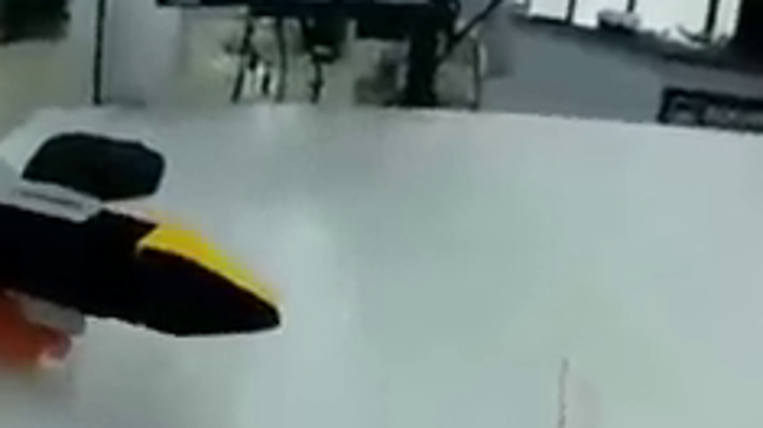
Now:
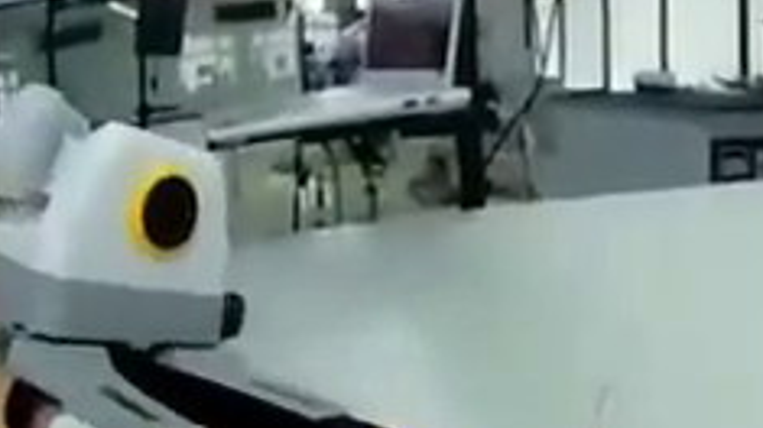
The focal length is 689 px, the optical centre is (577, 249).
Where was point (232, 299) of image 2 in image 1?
[154, 157]
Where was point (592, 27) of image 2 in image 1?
out of view
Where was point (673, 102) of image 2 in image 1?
[633, 44]
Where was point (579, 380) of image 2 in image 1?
[498, 286]
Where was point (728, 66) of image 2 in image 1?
[694, 20]
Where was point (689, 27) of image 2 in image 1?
out of view
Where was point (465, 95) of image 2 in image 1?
out of view
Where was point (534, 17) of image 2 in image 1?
out of view
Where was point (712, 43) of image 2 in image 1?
out of view
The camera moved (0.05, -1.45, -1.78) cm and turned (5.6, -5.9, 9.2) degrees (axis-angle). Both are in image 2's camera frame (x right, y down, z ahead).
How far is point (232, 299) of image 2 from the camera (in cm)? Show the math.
Same point in image 1: (154, 157)
Lens distortion: too large to triangulate
Depth ≈ 42.8 cm
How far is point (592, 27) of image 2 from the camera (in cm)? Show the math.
Same point in image 1: out of view, so can't triangulate
Depth ≈ 560.6 cm
